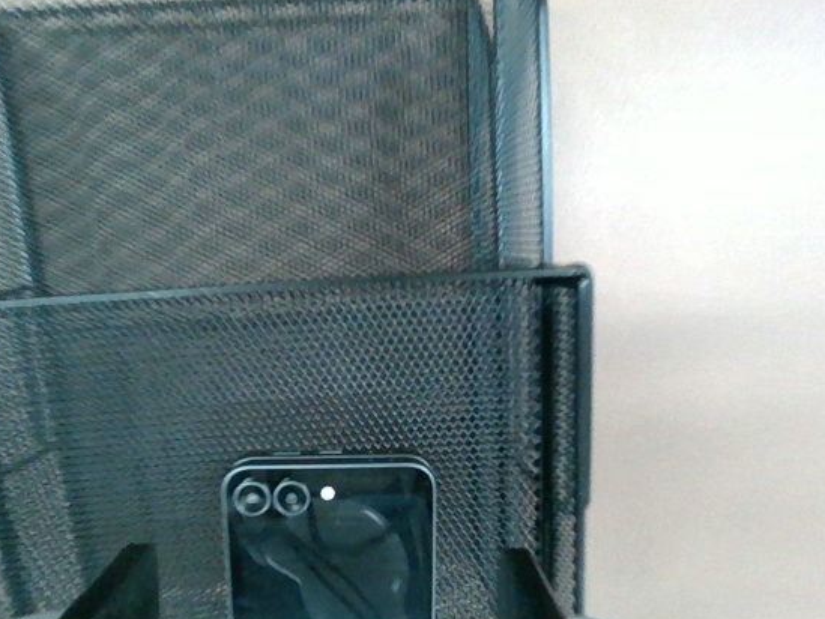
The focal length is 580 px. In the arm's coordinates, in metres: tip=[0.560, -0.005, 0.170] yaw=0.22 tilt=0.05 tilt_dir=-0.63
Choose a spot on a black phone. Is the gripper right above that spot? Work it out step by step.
Black phone: pixel (329, 532)
Where the gripper would land: (335, 516)
Gap right in the picture ≈ -0.002 m
Gap up in the picture ≈ -0.006 m
Picture right, in the arm's axes = (cos(yaw), sin(yaw)) = (cos(0.22), sin(0.22)) = (0.976, 0.218)
Picture up, in the arm's axes = (-sin(yaw), cos(yaw)) = (-0.218, 0.976)
Move = gap right × picture right + gap up × picture up = -0.002 × (0.976, 0.218) + (-0.006) × (-0.218, 0.976) = (-0.001, -0.006) m
New position = tip + move = (0.560, -0.005) + (-0.001, -0.006) = (0.559, -0.011) m
Length of the move = √((-0.001)² + (-0.006)²) = 0.006 m
Lined up (within 0.02 m)? 0.006 < 0.02, so yes
